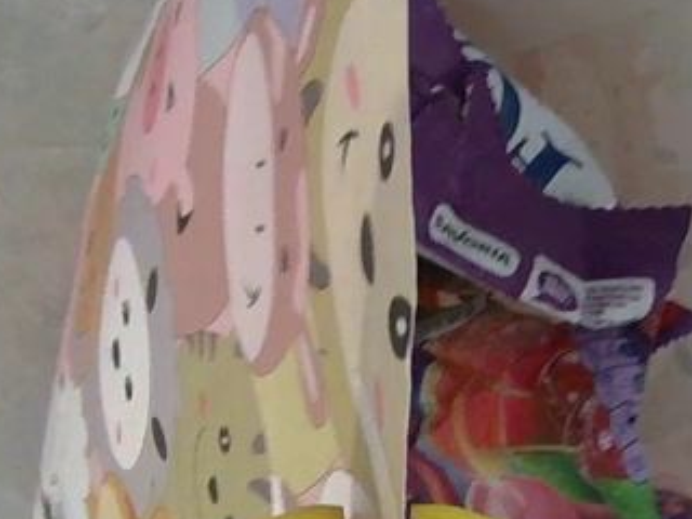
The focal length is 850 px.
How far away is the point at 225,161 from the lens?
12.4 cm

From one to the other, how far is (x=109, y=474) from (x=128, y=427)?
0.074 feet

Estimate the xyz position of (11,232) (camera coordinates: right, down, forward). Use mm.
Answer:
(-120, -10, 308)

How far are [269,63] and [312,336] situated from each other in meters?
0.037

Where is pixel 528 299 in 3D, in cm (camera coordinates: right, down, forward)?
(3.9, 0.8, 18.1)

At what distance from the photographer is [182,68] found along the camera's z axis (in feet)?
0.481

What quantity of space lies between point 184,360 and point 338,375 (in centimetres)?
5.7

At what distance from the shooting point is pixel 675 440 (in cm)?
23.6

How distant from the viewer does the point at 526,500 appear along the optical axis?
180 mm

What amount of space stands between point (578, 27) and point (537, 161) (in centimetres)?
6.9

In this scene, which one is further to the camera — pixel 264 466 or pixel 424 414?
pixel 424 414

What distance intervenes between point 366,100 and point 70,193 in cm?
25.6

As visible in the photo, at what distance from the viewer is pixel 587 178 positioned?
204mm

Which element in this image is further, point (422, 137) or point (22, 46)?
point (22, 46)

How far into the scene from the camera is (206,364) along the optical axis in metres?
0.131

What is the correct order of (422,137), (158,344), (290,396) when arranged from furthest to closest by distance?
(422,137) → (158,344) → (290,396)

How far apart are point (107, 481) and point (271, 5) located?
12.4 cm

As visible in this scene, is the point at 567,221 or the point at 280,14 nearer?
the point at 280,14

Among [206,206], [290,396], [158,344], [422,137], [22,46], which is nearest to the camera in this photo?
[290,396]

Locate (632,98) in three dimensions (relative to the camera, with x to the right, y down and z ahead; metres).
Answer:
(0.084, -0.047, 0.243)

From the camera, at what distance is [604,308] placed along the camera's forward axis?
183mm

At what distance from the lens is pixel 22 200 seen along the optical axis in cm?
31.0

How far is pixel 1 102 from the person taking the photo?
0.307 metres
